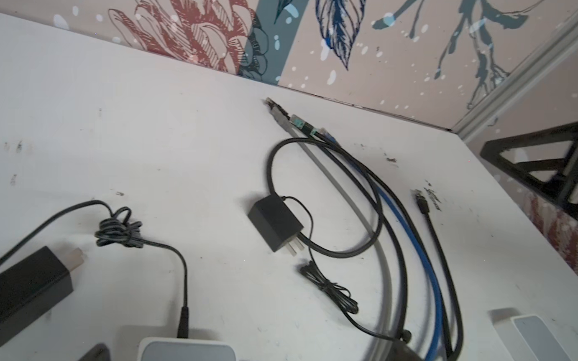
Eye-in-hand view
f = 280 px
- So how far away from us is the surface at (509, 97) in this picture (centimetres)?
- approx. 78.5 centimetres
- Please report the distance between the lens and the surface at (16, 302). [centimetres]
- approx. 13.9 centimetres
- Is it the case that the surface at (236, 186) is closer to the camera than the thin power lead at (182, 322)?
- no
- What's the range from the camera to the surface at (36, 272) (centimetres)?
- approx. 15.3 centimetres
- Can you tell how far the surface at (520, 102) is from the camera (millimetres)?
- approx. 778 millimetres
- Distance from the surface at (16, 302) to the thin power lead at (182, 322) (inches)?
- approx. 4.1 inches
